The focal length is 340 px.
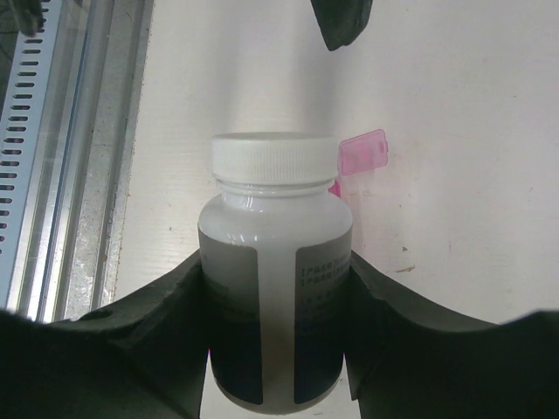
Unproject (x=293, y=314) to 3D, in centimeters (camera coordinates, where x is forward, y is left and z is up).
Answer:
(9.8, -0.3, -3.0)

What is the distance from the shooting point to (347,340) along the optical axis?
0.406ft

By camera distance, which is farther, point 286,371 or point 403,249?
point 403,249

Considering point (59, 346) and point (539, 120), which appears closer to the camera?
point (59, 346)

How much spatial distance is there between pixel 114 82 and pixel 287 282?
0.297 metres

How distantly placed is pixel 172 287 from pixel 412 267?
219 millimetres

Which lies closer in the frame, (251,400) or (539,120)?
(251,400)

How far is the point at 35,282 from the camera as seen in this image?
27.7 centimetres

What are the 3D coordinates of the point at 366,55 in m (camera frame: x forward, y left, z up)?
(0.301, -0.076, 0.140)

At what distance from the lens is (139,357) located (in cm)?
6.5

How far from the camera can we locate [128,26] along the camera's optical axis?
12.50 inches

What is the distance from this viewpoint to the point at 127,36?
31.6 cm

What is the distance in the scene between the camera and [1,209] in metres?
0.289

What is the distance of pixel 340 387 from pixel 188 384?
0.623 feet

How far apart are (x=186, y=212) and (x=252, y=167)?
0.204 metres

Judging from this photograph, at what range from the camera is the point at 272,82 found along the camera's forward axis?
0.982ft

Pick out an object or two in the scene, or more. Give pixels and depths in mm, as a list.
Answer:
- white-capped bottle [274, 262]: 92 mm

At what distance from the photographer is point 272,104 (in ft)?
0.970
